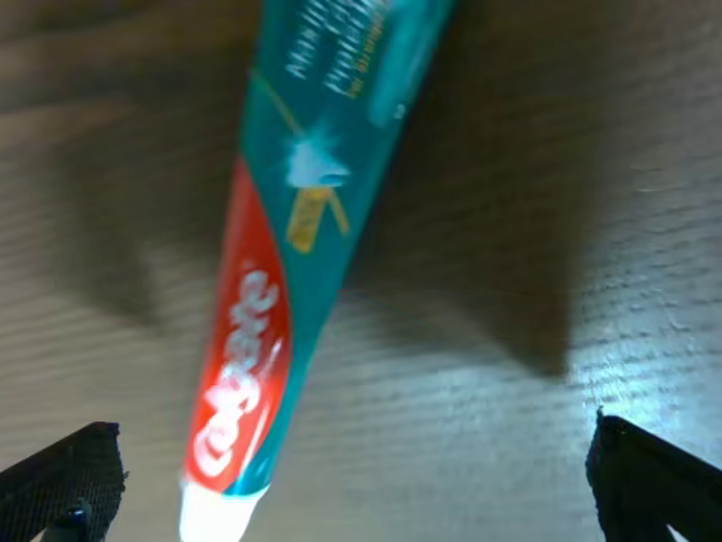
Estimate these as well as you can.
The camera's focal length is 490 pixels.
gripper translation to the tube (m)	right: 0.00, up: 0.07 and forward: 0.01
